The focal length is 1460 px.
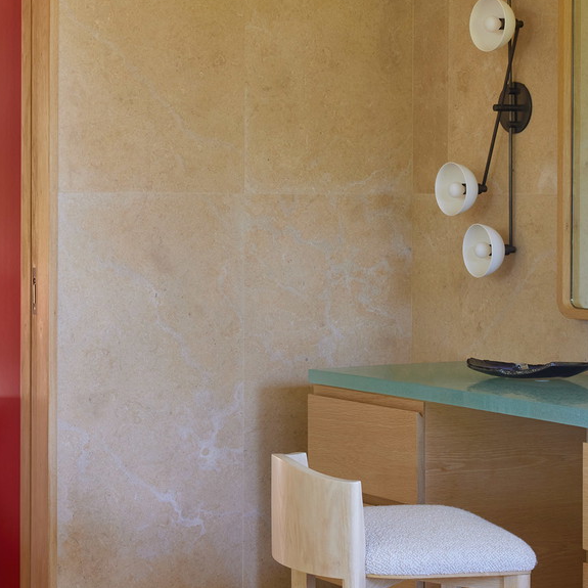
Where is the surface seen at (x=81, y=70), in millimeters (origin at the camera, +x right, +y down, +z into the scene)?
(-562, -592, 3849)

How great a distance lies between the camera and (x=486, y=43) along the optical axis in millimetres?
3860

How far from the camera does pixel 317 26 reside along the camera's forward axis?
4182 millimetres

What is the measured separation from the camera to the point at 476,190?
13.0 feet

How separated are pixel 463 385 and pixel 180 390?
919 millimetres

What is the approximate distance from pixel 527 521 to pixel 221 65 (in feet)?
4.87

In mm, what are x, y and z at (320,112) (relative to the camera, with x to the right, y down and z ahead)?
(77, -523, 4202)

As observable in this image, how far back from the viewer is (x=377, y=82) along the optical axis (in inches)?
169

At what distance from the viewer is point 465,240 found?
3969mm

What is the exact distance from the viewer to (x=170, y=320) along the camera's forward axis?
3998 mm

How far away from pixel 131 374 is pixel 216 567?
603 mm

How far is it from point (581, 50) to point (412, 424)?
1.03m

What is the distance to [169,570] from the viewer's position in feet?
13.2

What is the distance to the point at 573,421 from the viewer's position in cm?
299

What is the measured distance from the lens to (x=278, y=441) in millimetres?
4171

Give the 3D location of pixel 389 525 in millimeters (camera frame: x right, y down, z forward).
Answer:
(198, 480, 3053)

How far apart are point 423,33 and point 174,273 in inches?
41.2

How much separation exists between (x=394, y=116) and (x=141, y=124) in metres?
0.81
